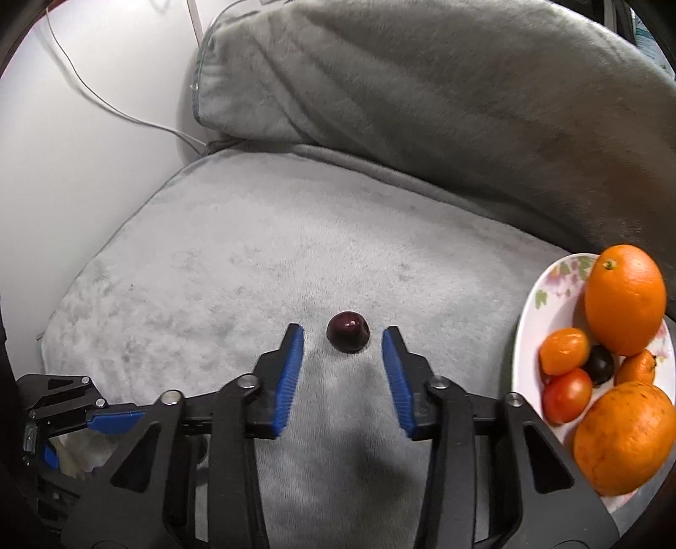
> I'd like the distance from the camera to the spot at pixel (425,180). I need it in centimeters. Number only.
23.0
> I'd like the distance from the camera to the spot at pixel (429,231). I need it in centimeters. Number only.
19.4
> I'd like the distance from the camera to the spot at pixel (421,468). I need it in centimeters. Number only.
9.7
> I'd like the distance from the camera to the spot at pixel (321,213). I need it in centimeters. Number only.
22.1
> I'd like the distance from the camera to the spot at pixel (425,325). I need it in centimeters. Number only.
14.8
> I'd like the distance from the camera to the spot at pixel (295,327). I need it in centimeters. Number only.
11.4
